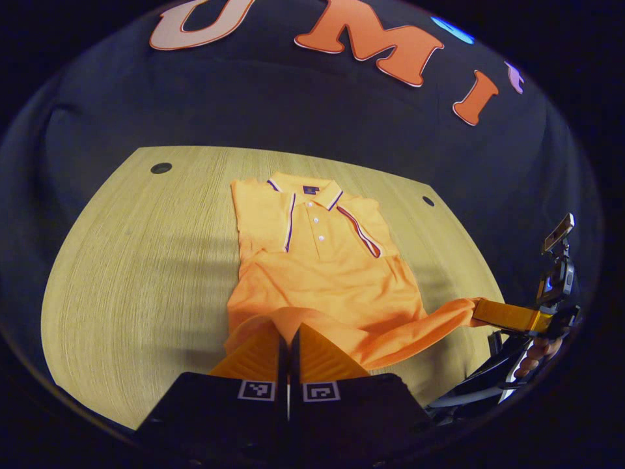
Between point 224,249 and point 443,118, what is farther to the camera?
point 443,118

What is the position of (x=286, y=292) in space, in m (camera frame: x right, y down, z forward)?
(-0.036, 0.092, 0.281)

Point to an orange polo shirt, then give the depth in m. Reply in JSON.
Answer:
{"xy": [321, 273], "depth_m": 0.322}

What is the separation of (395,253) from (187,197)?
0.439 m

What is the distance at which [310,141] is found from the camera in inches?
22.00

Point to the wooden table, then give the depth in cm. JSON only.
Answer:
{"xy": [145, 260], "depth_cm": 24.1}

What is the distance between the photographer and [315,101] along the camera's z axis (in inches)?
17.03

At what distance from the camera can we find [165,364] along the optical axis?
155 mm

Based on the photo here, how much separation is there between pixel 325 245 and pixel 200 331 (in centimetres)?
25.6

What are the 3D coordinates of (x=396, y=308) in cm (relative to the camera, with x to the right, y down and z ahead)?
(14.3, 13.7, 30.7)

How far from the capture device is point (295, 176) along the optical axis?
49.4cm

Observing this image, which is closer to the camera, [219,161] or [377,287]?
[377,287]

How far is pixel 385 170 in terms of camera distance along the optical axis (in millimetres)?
709

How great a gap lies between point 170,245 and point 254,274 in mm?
150

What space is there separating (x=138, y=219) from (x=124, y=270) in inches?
4.94

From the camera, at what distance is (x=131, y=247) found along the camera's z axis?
0.799 ft

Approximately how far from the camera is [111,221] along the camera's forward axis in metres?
0.257

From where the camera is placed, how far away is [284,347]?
0.107 m

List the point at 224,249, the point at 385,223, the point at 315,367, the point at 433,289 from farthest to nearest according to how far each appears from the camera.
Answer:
the point at 385,223 > the point at 433,289 > the point at 224,249 > the point at 315,367
